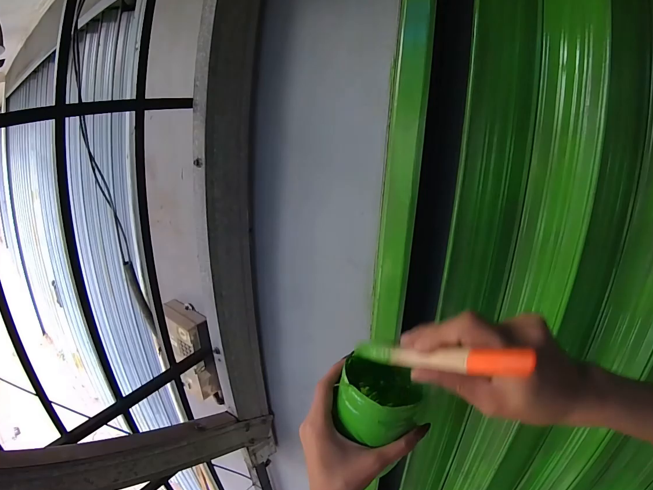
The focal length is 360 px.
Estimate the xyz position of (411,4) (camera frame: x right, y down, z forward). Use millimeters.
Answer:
(83, -264, 319)

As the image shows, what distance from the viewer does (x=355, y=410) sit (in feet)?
0.907

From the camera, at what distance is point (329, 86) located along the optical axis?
412 millimetres

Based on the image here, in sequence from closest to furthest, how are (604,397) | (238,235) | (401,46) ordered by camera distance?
(604,397) < (401,46) < (238,235)

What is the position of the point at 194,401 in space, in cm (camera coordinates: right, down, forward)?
(-31.8, 35.9, 73.8)

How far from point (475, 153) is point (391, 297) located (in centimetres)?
20.4

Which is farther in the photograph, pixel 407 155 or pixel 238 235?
pixel 238 235

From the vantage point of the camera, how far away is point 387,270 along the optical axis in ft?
1.424

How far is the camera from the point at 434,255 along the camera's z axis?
44.3 centimetres

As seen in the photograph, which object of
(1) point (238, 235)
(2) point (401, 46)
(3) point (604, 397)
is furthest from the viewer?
(1) point (238, 235)

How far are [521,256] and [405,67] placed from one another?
0.968 feet

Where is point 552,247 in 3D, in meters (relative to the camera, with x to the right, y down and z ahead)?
(0.279, 0.006, 0.382)

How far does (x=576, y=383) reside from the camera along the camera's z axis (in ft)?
0.576

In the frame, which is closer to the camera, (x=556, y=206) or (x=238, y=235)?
(x=556, y=206)

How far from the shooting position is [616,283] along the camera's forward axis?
14.68 inches

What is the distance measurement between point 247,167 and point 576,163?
1.415 ft

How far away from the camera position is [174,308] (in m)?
0.722

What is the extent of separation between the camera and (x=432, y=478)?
634 millimetres

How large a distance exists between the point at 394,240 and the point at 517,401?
26.5 cm

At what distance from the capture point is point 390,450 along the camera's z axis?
0.268 m

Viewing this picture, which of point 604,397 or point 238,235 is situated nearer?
point 604,397

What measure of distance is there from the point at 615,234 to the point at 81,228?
1.592 m

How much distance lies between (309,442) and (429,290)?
0.267 meters
